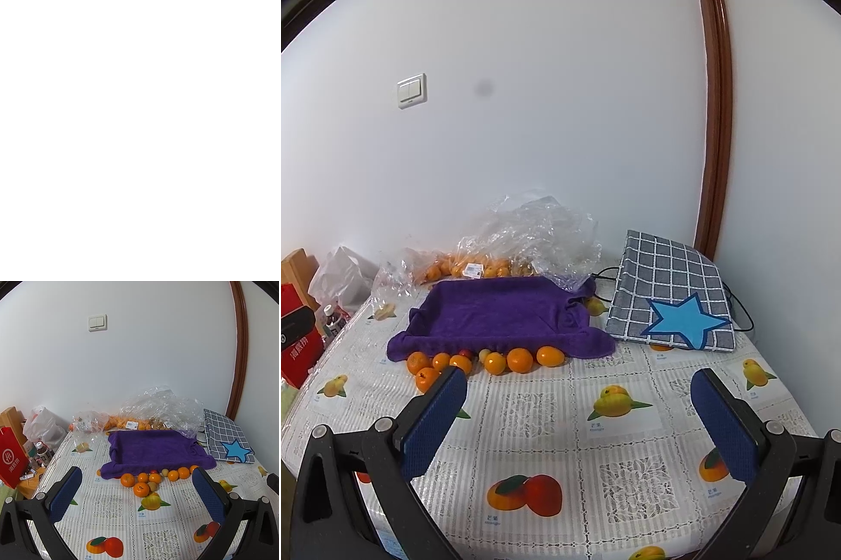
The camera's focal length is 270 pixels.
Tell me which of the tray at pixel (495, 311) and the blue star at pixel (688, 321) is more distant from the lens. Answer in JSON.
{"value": "tray"}
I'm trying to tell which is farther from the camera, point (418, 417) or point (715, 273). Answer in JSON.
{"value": "point (715, 273)"}
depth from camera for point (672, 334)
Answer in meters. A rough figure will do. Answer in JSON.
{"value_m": 0.41}
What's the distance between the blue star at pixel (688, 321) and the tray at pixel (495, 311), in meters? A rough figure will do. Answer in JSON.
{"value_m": 0.37}
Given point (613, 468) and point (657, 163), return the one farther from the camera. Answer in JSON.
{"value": "point (657, 163)"}
